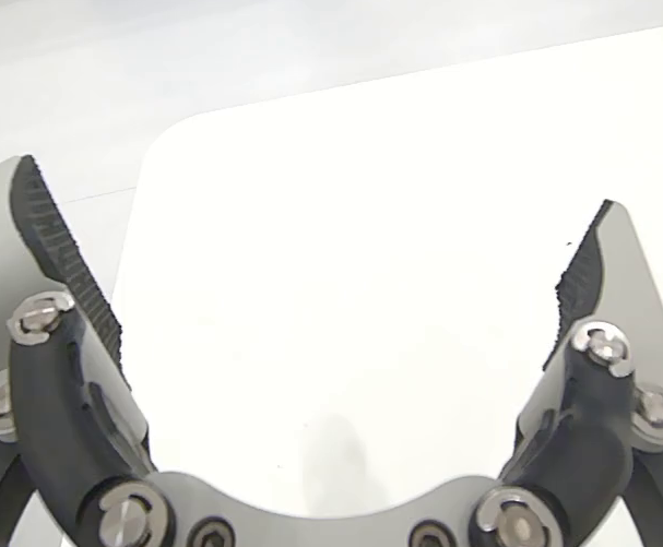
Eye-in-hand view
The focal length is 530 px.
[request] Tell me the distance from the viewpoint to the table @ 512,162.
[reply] 35.4 cm.
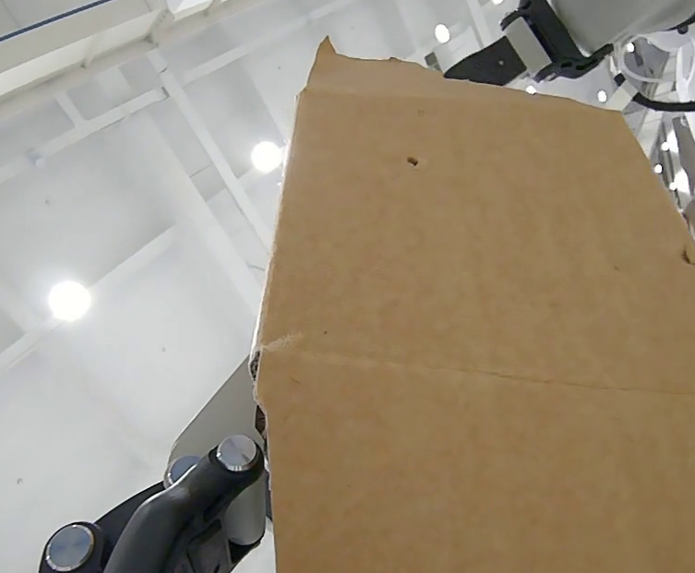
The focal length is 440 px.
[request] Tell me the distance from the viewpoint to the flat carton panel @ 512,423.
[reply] 6.5 cm.
